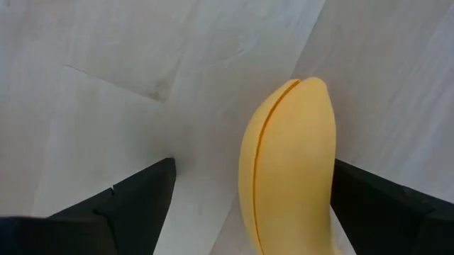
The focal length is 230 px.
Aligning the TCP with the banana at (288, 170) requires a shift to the right.
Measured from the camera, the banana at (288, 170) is 80 mm away.
